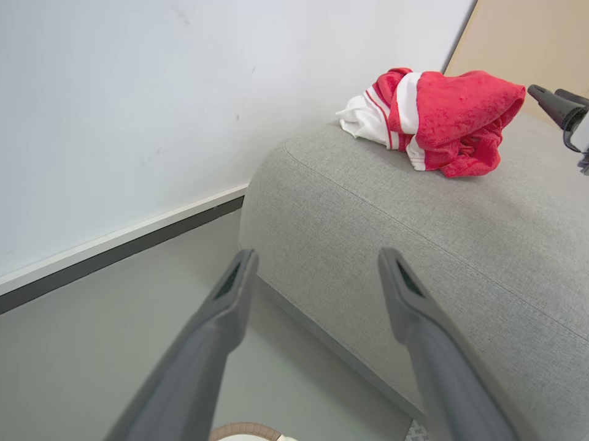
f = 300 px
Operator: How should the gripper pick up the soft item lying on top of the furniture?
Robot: Pinch a raised fold and lift.
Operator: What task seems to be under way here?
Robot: The gripper seems to be about to pick up the crumpled red and white cloth.
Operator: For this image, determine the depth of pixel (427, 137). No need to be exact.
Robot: Estimated at 37cm.
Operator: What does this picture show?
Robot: A gripper's two dark fingers point towards a grey upholstered piece of furniture with a crumpled red and white cloth on top, beside a white wall and a grey floor.
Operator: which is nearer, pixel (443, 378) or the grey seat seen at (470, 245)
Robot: Pixel (443, 378) is in front.
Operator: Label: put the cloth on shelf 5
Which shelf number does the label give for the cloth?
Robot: Shelf 5
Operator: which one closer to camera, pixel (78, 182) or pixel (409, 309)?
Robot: Pixel (409, 309), I think.
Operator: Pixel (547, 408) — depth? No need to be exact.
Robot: 29cm.
